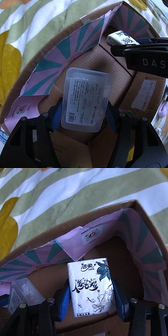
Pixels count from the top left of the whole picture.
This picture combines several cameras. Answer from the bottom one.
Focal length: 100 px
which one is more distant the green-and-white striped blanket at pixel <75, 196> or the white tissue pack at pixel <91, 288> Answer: The green-and-white striped blanket is further away.
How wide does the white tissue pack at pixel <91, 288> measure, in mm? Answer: Looks like 46 millimetres.
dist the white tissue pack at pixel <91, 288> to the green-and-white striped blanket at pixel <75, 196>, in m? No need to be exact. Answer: Close to 0.20 metres.
